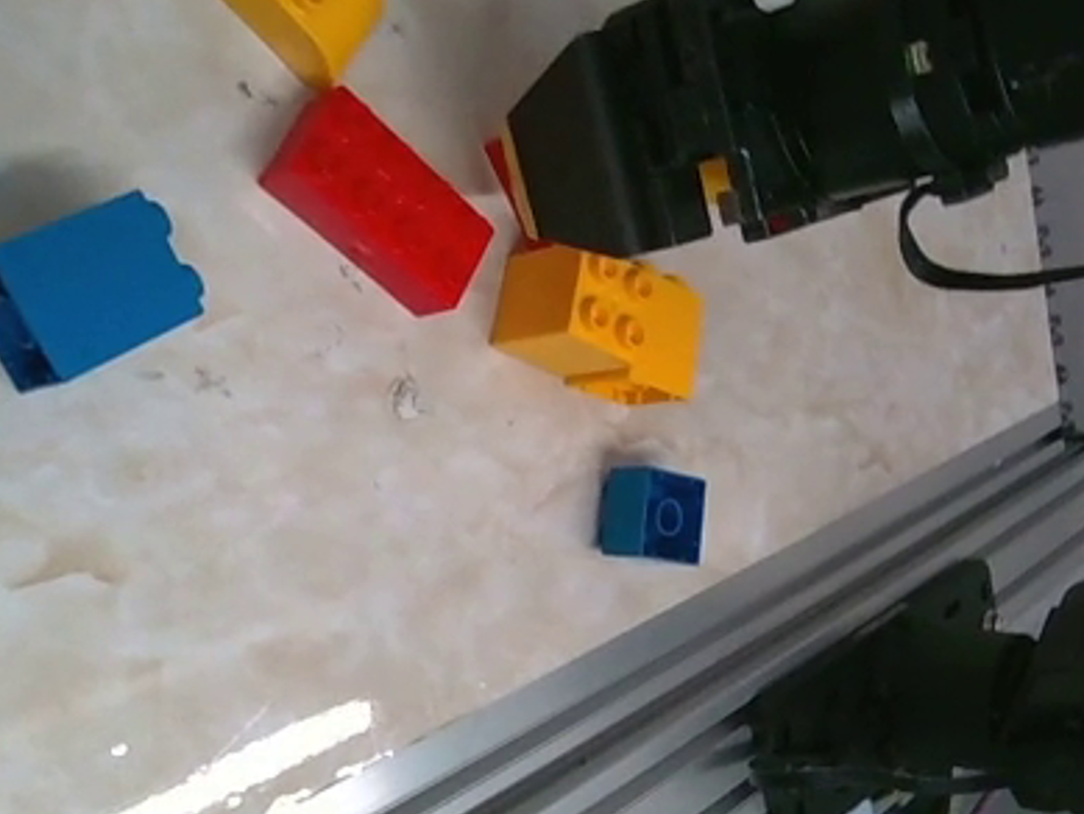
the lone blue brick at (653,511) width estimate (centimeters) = 3.9
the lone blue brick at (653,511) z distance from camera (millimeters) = 384
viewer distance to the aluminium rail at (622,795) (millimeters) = 403
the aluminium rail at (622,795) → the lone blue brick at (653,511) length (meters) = 0.107
